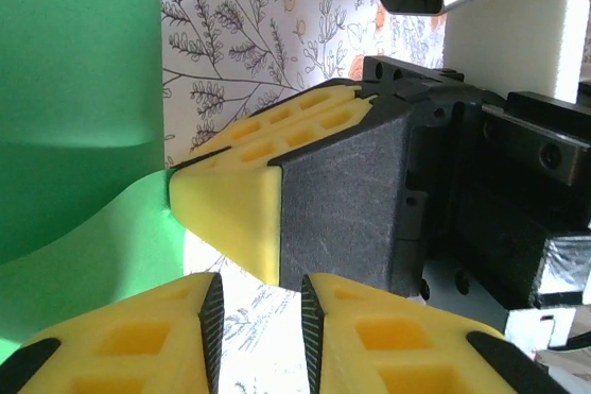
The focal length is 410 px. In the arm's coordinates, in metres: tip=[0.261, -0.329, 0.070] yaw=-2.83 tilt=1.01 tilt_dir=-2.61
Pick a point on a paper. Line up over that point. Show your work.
Paper: at (30, 45)
Spot straight below the gripper: (115, 234)
Gap right in the picture: about -0.016 m
Gap up in the picture: about 0.055 m
Picture right, in the arm's axes = (cos(yaw), sin(yaw)) = (cos(-2.83), sin(-2.83)) = (-0.952, -0.307)
Picture up, in the arm's axes = (-sin(yaw), cos(yaw)) = (0.307, -0.952)
Move = gap right * picture right + gap up * picture up = -0.016 * (-0.952, -0.307) + 0.055 * (0.307, -0.952) = (0.032, -0.047) m
New position = tip + move = (0.261, -0.329) + (0.032, -0.047) = (0.293, -0.376) m
Length of the move = sqrt(0.032^2 + (-0.047)^2) = 0.057 m
Lined up to begin with (within 0.02 m)? 0.057 >= 0.02, so no
